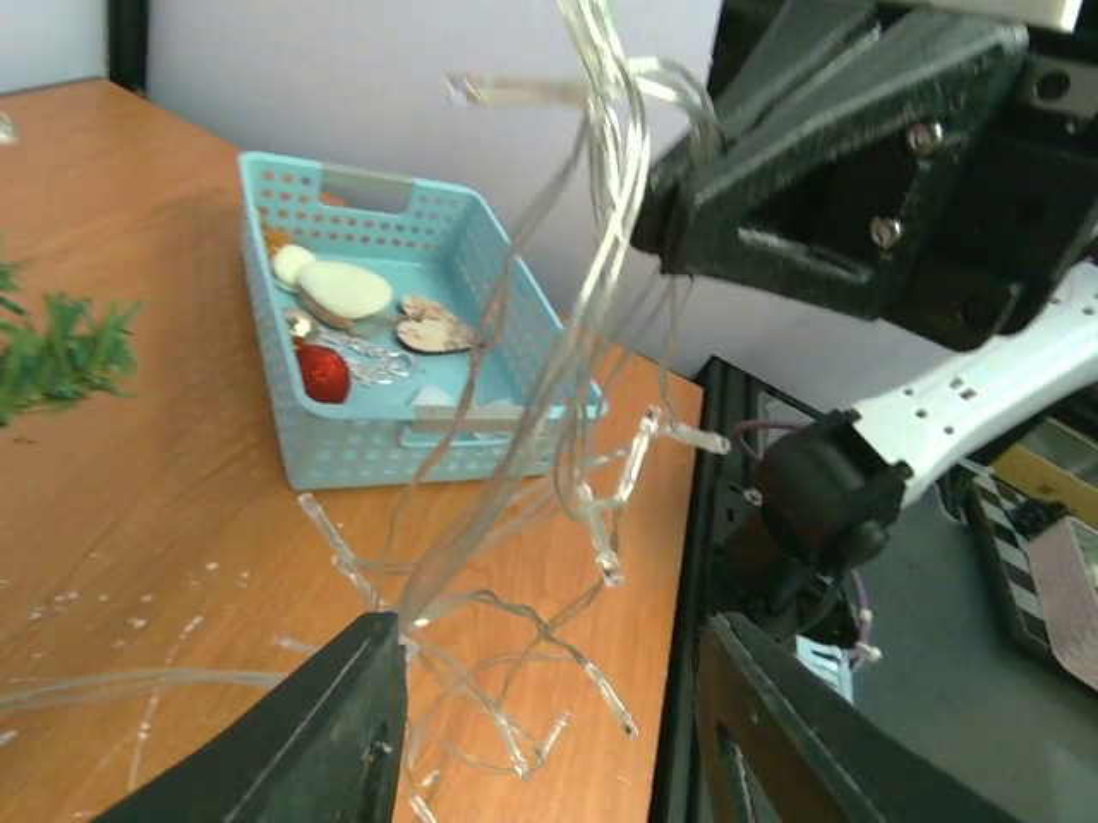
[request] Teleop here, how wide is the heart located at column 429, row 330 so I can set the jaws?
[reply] around 6.0 cm
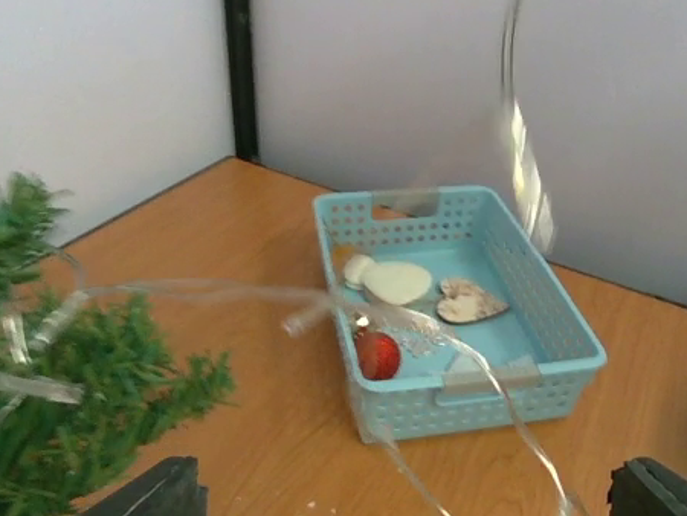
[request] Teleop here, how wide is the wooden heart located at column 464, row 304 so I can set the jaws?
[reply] around 6.5 cm
